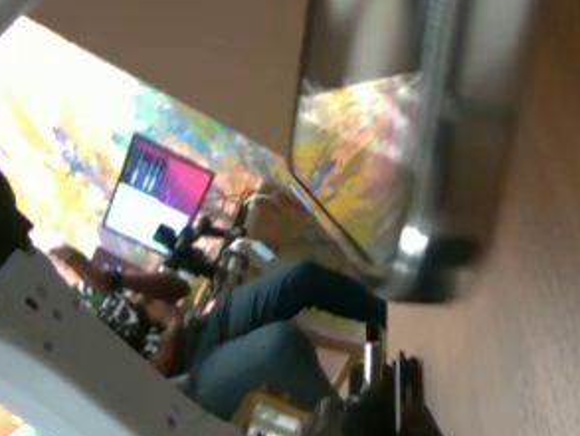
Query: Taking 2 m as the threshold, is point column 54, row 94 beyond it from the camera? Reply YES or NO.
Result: YES
